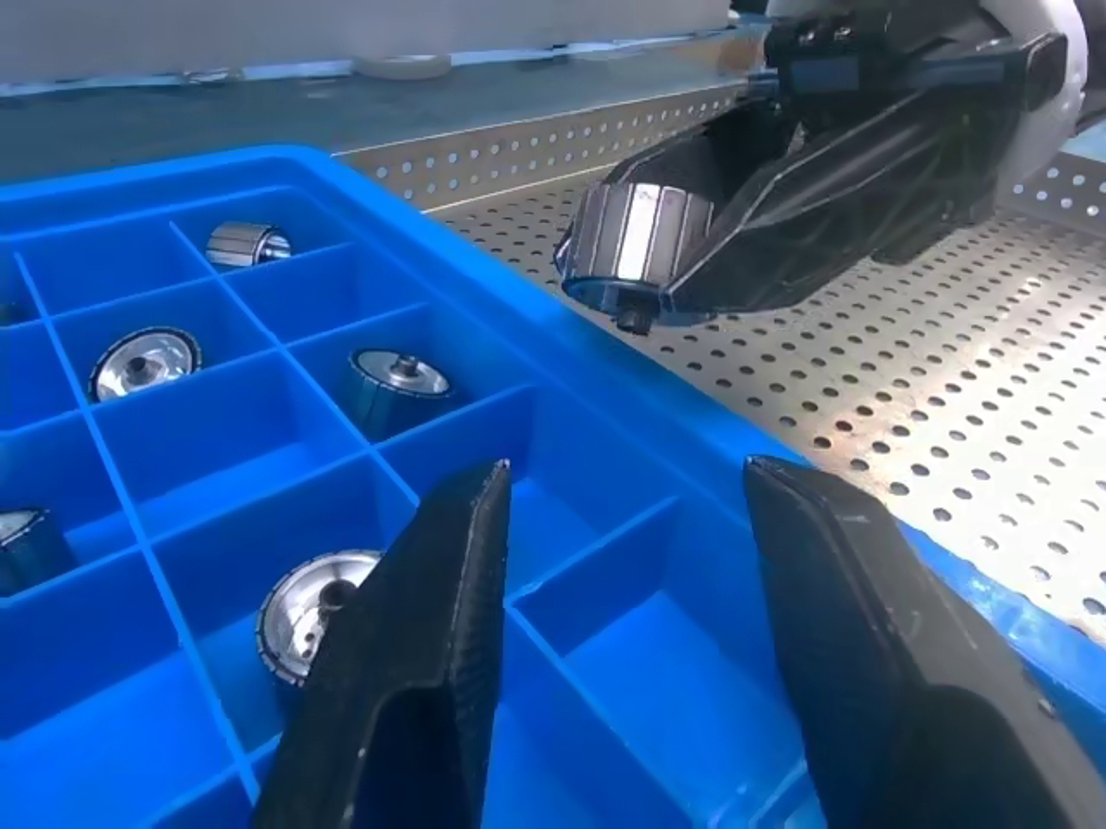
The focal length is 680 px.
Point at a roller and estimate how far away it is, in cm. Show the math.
Location: (313, 613)
Edge pixels: (268, 666), (338, 554)
Span in the image = √((338 - 268)² + (666 - 554)²) = 132 px
True span ≈ 2.9 cm
Distance = focal length × true span / span in the image = 680 × 2.9 / 132 = 14.9 cm
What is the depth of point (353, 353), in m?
0.213
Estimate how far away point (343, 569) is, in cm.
15.7
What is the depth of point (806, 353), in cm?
29.5
